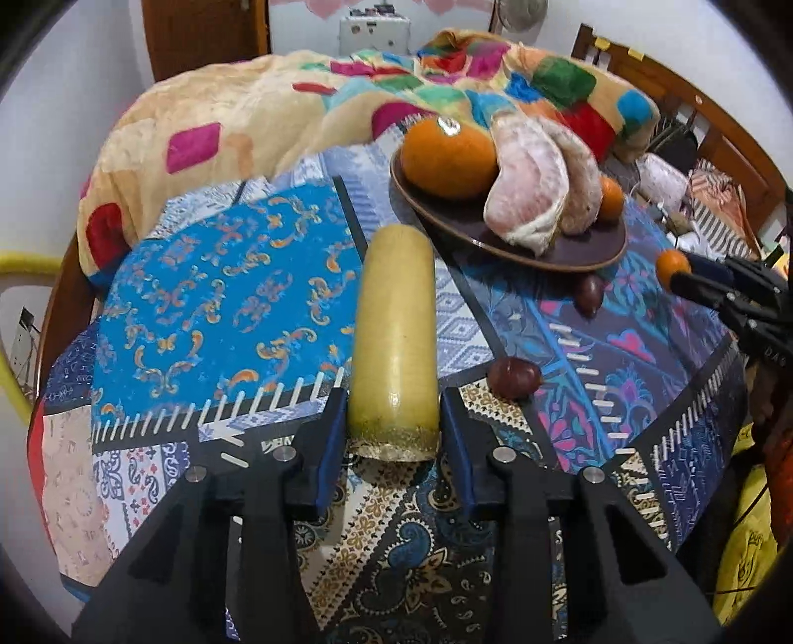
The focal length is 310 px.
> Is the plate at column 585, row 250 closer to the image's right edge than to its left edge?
Yes
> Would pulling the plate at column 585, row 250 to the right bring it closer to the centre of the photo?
No
